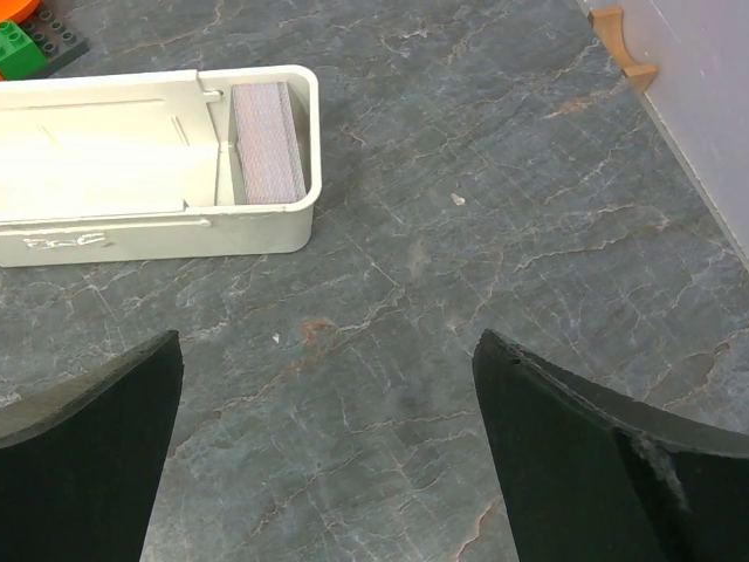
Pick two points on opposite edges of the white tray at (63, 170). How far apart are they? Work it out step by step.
Real size ≈ 10.6 cm
Edges: (74, 78), (83, 261)
Size in the image = √((83 − 74)² + (261 − 78)²) = 183 px
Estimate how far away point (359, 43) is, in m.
0.380
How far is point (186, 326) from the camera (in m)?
0.296
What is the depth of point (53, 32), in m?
0.382
